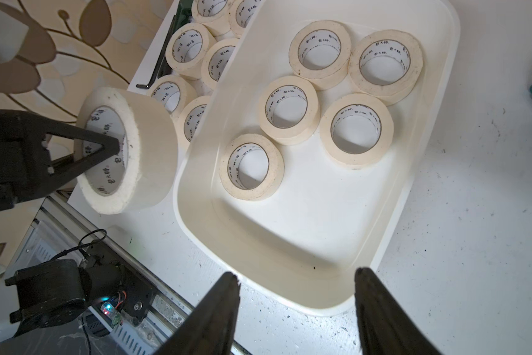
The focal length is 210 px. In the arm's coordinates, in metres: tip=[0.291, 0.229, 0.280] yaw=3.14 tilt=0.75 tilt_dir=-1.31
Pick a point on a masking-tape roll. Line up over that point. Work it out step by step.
Masking-tape roll: pixel (128, 183)
Spot straight below the gripper: (331, 242)
Error right in the picture ≈ -0.178 m
Error up in the picture ≈ 0.061 m
Picture right, in the arm's axes = (cos(yaw), sin(yaw)) = (cos(3.14), sin(3.14)) = (-1.000, 0.002)
Picture up, in the arm's axes = (-sin(yaw), cos(yaw)) = (-0.002, -1.000)
Move = error right × picture right + error up × picture up = -0.178 × (-1.000, 0.002) + 0.061 × (-0.002, -1.000) = (0.178, -0.061) m
Target = tip + move = (0.291, 0.229) + (0.178, -0.061) = (0.469, 0.168) m
Distance to move = √(0.178² + (-0.061)²) = 0.188 m
Lined up before the move (within 0.02 m)? 0.188 ≥ 0.02, so no
